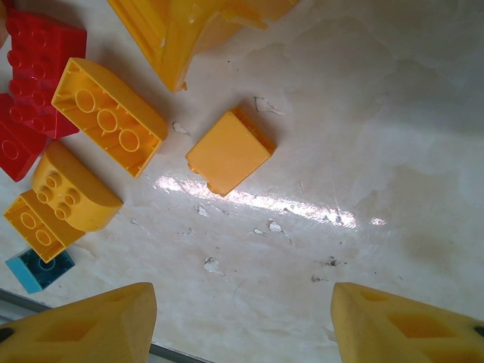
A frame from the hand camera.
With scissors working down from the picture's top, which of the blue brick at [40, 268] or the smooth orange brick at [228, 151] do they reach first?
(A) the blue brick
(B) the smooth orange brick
(B) the smooth orange brick
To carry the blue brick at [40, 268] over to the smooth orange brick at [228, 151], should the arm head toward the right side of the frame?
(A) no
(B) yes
(B) yes
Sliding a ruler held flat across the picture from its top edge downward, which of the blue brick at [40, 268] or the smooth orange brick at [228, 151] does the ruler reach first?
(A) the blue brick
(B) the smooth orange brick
(B) the smooth orange brick
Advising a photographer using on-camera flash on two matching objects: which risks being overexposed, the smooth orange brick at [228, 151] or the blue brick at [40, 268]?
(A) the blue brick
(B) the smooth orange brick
(B) the smooth orange brick
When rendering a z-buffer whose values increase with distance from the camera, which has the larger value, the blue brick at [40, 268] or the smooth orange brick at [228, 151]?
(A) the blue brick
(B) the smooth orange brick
(A) the blue brick
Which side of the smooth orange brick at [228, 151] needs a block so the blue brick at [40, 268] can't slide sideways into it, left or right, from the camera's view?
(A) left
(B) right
(A) left
